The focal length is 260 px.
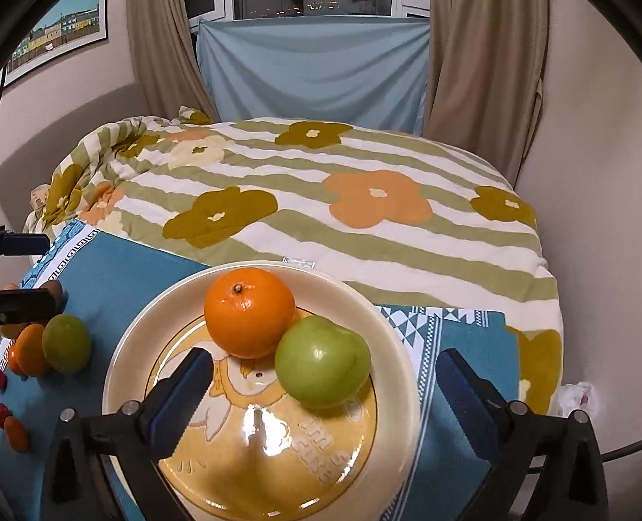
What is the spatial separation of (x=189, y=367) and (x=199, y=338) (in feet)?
0.335

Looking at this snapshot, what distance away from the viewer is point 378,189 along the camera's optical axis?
26.45 inches

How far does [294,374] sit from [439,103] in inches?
48.47

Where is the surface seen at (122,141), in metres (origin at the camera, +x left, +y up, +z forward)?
(0.943, 0.587, 0.898)

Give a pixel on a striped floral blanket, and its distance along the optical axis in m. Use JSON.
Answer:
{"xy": [365, 223], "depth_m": 0.583}

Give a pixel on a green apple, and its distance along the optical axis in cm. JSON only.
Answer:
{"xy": [322, 361], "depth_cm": 12.5}

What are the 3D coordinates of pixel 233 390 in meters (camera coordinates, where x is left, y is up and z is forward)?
(0.059, -0.086, 0.153)

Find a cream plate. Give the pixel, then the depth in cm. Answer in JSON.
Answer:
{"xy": [121, 356], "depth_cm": 13.6}

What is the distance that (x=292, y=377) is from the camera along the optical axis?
12.7 cm

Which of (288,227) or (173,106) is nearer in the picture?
(288,227)

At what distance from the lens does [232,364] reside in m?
0.167

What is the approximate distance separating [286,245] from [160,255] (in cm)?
29.9

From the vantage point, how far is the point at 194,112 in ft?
4.324

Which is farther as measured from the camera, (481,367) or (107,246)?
(107,246)

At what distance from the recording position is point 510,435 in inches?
1.90

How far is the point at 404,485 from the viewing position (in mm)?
109

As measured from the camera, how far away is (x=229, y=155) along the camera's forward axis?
862 millimetres

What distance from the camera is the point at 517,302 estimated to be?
0.399 meters

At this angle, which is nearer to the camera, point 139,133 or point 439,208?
point 439,208

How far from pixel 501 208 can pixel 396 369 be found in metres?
0.698
